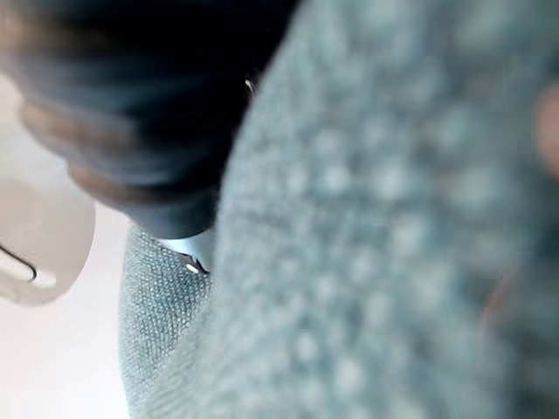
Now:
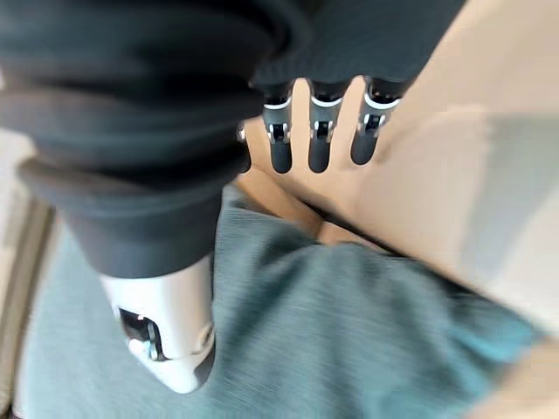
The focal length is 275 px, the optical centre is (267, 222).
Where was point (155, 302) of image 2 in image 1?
moved
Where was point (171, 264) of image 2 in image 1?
on the gripper
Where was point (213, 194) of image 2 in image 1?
on the gripper
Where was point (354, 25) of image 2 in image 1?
moved
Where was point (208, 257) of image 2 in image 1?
on the gripper
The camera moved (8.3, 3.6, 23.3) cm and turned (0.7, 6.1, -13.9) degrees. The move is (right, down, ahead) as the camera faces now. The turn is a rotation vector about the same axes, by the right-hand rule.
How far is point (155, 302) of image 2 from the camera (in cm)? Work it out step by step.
Same point in image 1: it moved, so can't triangulate
Estimated depth ≈ 8.3 cm
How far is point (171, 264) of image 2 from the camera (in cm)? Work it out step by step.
Same point in image 1: it moves with the camera, so can't triangulate
Estimated depth ≈ 7.6 cm
